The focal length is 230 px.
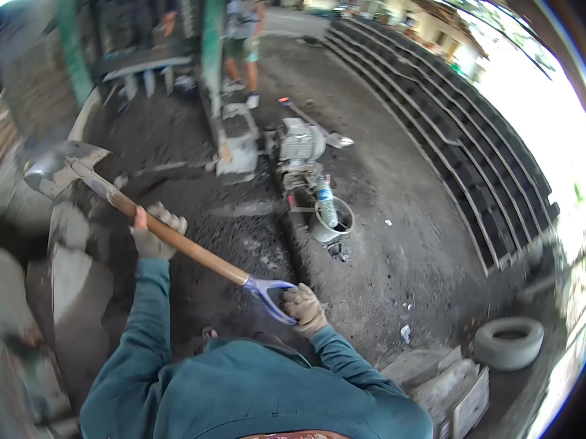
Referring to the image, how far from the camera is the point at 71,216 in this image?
865 mm

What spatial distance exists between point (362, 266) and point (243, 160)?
1.11 metres

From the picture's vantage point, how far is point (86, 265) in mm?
846

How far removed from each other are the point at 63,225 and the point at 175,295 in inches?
34.85

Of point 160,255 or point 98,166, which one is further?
point 98,166

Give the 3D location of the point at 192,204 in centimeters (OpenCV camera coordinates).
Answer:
(-70.7, -10.7, 148.0)

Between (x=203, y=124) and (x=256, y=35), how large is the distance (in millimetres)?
1634

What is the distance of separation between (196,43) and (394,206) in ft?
6.26

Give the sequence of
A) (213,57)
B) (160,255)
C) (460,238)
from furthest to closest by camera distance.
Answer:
(460,238)
(213,57)
(160,255)

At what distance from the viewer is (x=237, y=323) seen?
1.25 m

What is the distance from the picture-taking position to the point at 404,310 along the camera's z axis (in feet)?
4.50

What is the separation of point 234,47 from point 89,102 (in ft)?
5.14

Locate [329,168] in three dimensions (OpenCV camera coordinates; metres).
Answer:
(0.315, -0.432, 1.870)

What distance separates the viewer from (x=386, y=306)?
1356 millimetres

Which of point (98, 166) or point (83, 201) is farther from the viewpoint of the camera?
point (83, 201)

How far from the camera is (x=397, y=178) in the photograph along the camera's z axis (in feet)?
6.60

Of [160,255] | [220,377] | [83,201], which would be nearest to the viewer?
[220,377]

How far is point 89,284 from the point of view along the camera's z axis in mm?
785

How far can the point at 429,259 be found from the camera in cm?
169.0

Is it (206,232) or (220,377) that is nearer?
(220,377)

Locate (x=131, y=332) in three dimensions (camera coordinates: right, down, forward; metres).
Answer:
(-0.304, 0.223, 0.312)

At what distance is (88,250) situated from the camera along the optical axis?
3.016 ft

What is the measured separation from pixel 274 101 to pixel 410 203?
174.6 cm
